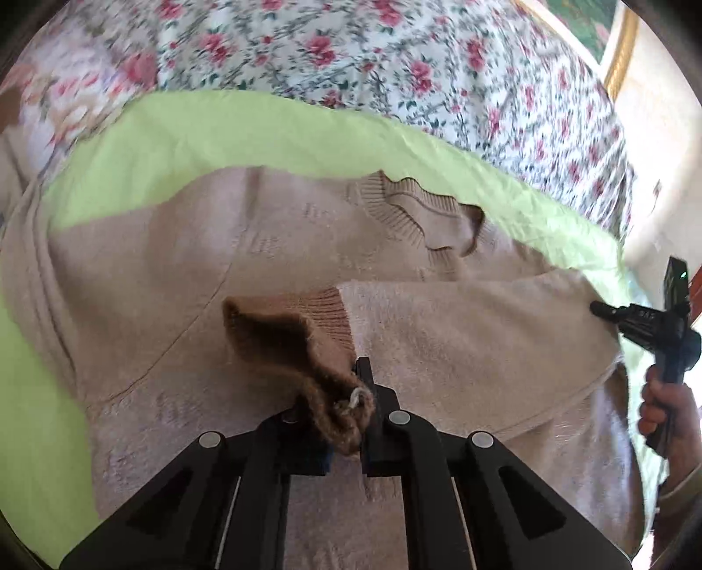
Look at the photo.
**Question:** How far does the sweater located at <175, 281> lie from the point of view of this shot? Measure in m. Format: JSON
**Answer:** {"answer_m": 0.148}

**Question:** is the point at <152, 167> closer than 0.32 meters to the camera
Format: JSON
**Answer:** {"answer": true}

